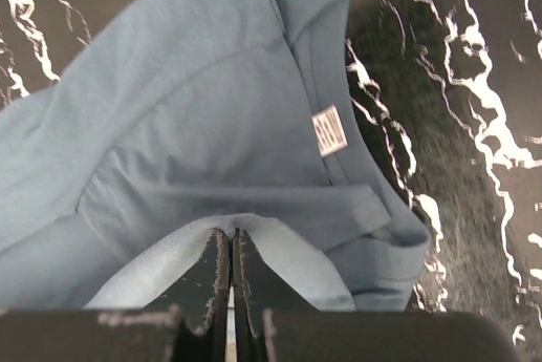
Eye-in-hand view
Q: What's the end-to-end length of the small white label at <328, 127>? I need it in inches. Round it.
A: 1 in.
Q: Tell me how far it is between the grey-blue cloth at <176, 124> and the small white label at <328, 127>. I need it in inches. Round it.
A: 4 in.
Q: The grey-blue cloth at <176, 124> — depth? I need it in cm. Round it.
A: 30 cm.
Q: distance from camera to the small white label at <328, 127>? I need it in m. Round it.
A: 0.27 m.
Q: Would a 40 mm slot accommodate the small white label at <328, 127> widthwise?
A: Yep.
